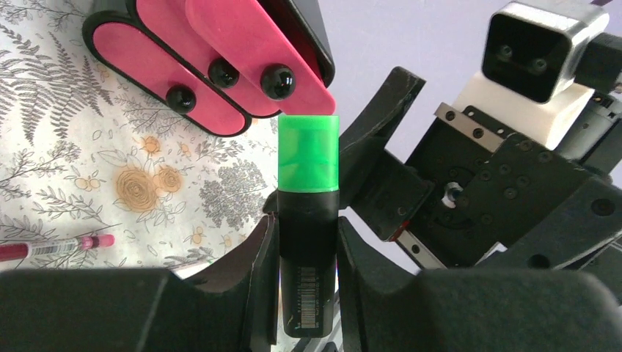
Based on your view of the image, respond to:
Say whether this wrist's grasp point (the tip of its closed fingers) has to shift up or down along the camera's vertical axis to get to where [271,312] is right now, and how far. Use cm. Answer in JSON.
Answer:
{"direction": "down", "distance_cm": 2.7}

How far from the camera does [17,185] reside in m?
0.207

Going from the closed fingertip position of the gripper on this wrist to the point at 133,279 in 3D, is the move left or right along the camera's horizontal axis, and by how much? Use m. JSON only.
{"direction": "left", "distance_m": 0.017}

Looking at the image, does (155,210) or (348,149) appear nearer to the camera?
(348,149)

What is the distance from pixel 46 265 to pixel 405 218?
236mm

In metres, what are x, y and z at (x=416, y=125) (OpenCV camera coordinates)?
(0.206, -0.106, 0.621)

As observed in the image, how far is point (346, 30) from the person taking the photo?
0.651m

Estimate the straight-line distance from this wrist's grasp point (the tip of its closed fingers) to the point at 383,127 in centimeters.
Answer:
8.0

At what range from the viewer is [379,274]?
7.7 cm

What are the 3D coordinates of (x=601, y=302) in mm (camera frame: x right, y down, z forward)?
(29, 12, 32)

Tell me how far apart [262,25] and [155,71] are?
0.145m

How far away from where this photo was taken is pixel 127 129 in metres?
0.301

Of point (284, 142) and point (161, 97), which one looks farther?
point (161, 97)

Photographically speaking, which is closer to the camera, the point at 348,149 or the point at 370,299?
the point at 370,299

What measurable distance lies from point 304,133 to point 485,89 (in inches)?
4.49

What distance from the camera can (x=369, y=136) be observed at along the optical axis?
7.46 inches

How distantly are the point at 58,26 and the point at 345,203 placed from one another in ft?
0.964

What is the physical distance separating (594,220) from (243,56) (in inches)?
9.51

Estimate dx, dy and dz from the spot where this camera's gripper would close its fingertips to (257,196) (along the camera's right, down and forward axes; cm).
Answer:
(-7.8, 0.7, 31.0)

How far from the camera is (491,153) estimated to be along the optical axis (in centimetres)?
17.5

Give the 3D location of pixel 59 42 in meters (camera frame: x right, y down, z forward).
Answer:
(-0.220, -0.119, 0.271)

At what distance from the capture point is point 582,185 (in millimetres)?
130

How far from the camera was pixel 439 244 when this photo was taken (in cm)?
19.3

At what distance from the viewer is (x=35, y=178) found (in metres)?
0.218

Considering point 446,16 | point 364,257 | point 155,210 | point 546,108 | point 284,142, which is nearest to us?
point 364,257

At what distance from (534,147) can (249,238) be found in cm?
14.2

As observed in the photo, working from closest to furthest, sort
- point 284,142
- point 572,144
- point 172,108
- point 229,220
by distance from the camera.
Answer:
point 284,142 < point 572,144 < point 172,108 < point 229,220
